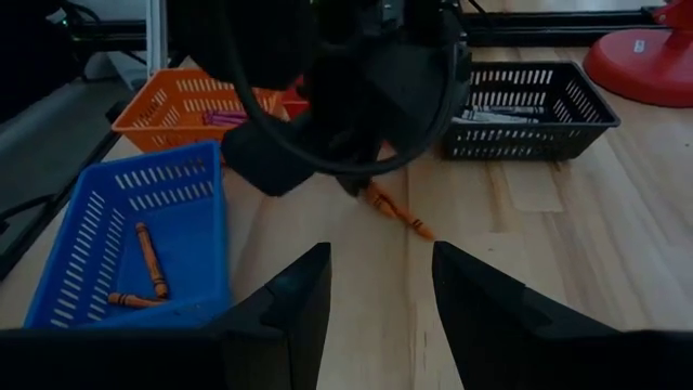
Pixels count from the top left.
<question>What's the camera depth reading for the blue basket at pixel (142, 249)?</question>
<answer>approximately 29.1 centimeters</answer>
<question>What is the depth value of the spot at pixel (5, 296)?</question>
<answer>approximately 27.6 centimeters</answer>
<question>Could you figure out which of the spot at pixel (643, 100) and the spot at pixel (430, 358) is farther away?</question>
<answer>the spot at pixel (643, 100)</answer>
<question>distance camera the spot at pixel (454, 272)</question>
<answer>approximately 8.7 centimeters</answer>
